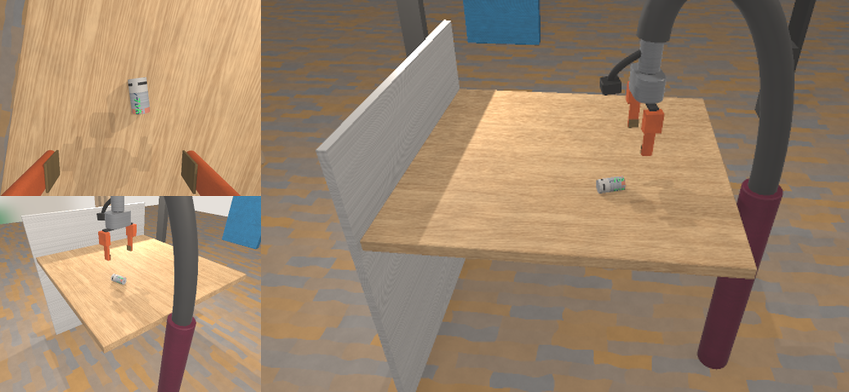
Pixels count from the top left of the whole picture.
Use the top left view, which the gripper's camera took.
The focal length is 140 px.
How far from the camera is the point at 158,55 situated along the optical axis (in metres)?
0.262

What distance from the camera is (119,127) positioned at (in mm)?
270

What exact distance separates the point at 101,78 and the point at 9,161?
248 mm

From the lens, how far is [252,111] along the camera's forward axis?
0.291 meters

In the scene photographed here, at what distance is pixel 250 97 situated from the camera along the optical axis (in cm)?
28.7

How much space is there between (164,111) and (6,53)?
999mm

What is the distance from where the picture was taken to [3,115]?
81.0cm

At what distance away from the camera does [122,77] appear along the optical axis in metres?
0.260

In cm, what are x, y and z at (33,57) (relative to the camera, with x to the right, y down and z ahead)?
(-17.9, -7.6, 24.1)

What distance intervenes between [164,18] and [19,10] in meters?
0.945

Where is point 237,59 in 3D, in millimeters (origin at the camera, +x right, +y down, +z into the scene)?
(198, -71, 277)

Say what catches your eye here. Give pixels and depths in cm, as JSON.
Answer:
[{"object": "battery", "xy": [138, 96], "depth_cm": 23.4}]

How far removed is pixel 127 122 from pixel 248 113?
0.237 m

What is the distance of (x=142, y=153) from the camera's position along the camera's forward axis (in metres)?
0.280

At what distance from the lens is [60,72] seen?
0.248 metres
